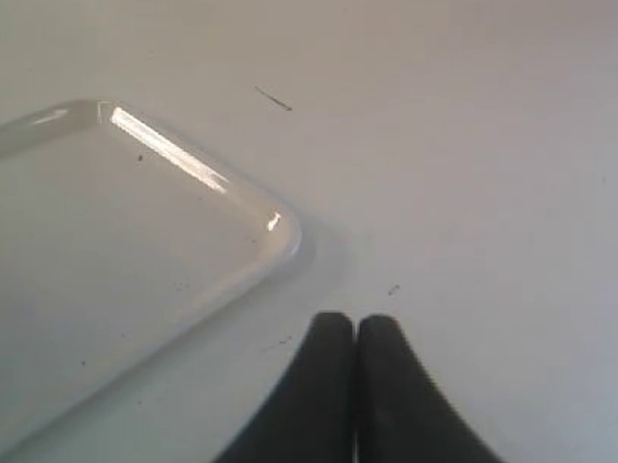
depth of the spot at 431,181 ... 0.425 m.
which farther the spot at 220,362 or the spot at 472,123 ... The spot at 472,123.
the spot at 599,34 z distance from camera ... 0.580 m.
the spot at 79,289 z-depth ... 0.358 m.
